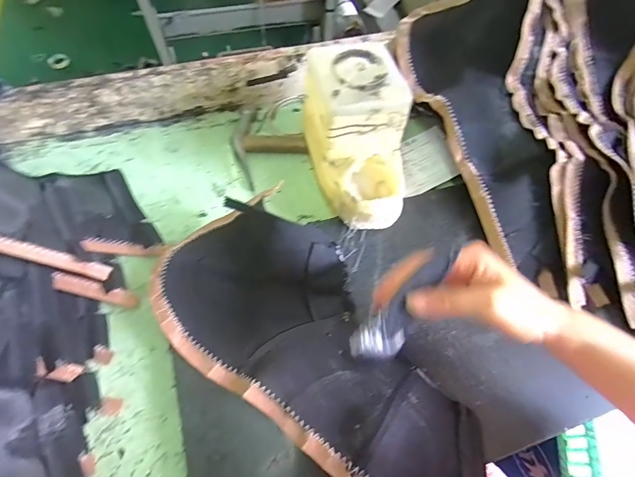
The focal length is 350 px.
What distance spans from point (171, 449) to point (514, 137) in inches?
21.05

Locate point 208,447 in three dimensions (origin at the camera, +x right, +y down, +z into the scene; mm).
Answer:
(-101, 195, 326)

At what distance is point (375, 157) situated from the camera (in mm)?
408

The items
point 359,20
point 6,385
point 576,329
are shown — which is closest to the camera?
point 576,329

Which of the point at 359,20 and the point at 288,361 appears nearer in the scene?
the point at 288,361

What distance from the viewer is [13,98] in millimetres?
450

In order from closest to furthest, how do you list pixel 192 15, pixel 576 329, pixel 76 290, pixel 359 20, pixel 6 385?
pixel 576 329
pixel 6 385
pixel 76 290
pixel 192 15
pixel 359 20

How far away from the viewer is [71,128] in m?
0.51

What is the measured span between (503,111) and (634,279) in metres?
0.25

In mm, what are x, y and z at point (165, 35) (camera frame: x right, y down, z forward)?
(-658, -881, 1511)

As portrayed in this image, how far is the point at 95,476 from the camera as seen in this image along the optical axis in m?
0.33

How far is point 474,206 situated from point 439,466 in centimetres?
29.1

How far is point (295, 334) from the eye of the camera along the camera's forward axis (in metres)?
0.37

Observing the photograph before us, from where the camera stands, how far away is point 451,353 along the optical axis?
37.6 cm

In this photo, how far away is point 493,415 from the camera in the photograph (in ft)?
1.14

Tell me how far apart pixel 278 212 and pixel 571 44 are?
45.0cm

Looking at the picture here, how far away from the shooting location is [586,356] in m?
0.27

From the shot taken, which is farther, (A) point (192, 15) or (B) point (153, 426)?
(A) point (192, 15)

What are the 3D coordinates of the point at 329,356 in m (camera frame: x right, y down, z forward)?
(0.013, 0.121, 0.360)

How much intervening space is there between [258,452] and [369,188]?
1.040 feet

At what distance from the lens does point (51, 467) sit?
31.5 cm

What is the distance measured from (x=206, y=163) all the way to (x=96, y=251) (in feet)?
0.61

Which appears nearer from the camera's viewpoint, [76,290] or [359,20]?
[76,290]
